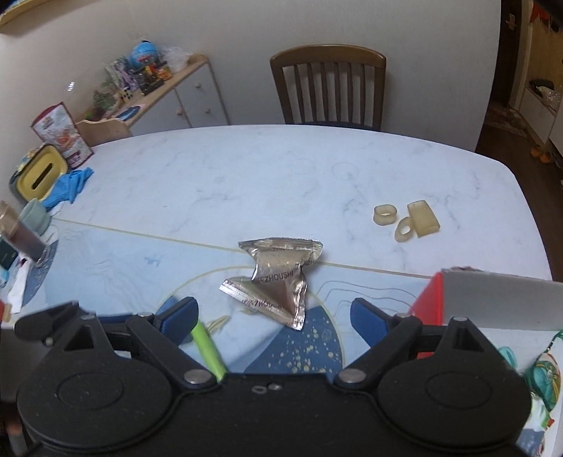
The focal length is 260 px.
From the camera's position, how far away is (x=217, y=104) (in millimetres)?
1131

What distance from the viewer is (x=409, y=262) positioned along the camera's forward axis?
0.947 ft

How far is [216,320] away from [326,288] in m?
0.134

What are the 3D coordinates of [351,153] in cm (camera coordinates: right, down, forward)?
(12.8, -14.8, 41.9)

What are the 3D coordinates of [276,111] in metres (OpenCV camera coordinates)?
(0.000, -0.621, 1.159)

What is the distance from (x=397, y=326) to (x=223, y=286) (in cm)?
22.0

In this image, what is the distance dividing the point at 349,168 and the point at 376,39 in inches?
31.28

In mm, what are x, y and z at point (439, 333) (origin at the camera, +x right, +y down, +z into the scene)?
(59, 34, 78)

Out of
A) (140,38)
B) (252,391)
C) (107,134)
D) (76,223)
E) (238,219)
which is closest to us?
(252,391)

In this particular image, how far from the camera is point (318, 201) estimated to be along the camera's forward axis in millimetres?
369

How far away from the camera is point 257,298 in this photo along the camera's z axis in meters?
0.272

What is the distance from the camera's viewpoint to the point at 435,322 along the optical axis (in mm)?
150

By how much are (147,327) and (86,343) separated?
25 millimetres

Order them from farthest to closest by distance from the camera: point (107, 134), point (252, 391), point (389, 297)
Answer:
point (107, 134)
point (389, 297)
point (252, 391)

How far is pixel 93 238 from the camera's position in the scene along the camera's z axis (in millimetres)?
423

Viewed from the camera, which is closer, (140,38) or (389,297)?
(389,297)

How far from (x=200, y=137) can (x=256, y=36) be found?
0.697m

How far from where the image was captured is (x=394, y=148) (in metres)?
0.409

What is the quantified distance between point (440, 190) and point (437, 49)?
2.752ft

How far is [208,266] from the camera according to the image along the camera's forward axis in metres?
0.338

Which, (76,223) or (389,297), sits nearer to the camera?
(389,297)

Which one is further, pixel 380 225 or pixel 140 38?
pixel 140 38

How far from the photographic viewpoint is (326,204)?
363mm
